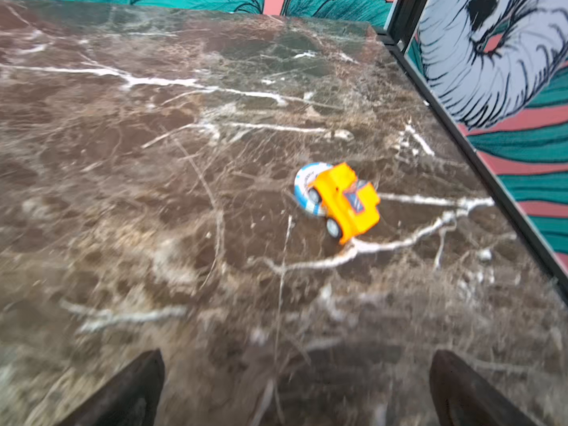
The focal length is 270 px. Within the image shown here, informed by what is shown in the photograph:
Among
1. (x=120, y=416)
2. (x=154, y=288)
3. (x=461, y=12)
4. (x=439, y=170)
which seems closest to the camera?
(x=120, y=416)

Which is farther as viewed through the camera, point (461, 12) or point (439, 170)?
point (461, 12)

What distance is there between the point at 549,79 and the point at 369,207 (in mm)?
236

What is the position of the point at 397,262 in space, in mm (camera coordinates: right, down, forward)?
(73, 30, 170)

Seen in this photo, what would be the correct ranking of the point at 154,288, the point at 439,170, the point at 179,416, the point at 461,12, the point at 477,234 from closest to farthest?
the point at 179,416, the point at 154,288, the point at 477,234, the point at 439,170, the point at 461,12

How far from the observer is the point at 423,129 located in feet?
0.817

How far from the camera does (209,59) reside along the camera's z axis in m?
0.274

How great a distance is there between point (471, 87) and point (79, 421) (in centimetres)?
41.3

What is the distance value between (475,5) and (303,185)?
31.2 centimetres

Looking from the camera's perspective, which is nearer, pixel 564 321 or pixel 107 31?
pixel 564 321

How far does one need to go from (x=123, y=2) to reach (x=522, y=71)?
46.5cm

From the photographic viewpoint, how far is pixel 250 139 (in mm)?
217

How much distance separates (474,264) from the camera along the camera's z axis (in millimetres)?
175

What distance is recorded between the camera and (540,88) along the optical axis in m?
0.240

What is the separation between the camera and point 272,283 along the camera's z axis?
15.5cm

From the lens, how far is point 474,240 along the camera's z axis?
0.185 meters

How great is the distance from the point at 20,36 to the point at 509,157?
49.5 centimetres

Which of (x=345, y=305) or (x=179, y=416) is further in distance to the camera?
(x=345, y=305)

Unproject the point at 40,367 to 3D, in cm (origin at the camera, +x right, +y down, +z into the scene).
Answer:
(-10.8, 6.4, 12.4)

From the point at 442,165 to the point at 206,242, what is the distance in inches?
7.88

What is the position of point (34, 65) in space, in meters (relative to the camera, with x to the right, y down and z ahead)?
(-0.215, -0.119, 0.238)

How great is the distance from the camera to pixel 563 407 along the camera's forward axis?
134 mm

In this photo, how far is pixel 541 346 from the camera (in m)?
0.150
